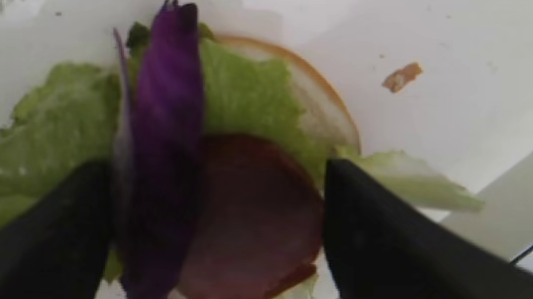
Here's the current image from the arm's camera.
Q1. Looking at the gripper, is the purple cabbage seen at (161, 216) off to its left or its right? Return JSON.
A1. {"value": "left"}

